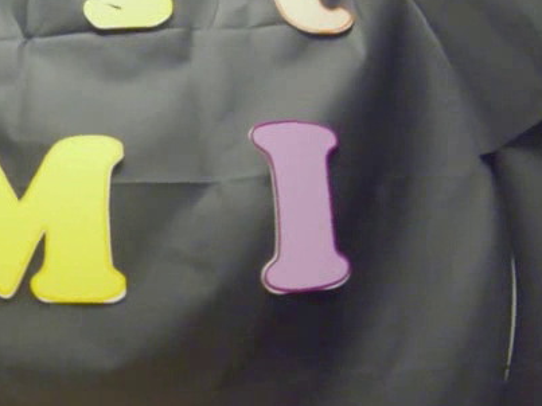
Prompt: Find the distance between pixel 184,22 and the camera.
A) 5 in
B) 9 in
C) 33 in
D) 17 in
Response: C) 33 in

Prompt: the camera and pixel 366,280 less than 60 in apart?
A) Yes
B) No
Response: A) Yes

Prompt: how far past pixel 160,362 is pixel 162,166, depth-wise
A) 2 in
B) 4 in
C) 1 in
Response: B) 4 in

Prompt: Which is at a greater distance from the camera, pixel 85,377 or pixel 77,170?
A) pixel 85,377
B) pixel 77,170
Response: B) pixel 77,170

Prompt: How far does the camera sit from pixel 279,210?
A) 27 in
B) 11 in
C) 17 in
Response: A) 27 in

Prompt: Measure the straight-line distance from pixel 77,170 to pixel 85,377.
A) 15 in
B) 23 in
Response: A) 15 in

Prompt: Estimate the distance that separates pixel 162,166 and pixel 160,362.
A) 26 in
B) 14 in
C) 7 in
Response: B) 14 in

